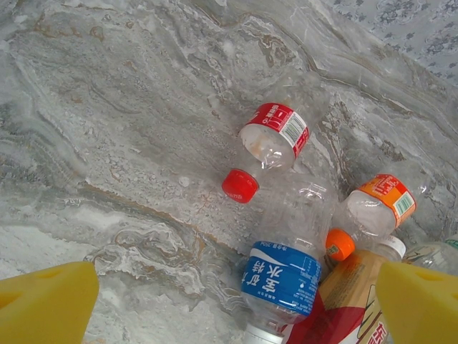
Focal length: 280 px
Operator: Estimate the distance from the fingertips to the red cap at pixel (239, 185). Report lengths in cm. Answer in JSON.
Robot: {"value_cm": 15.6}
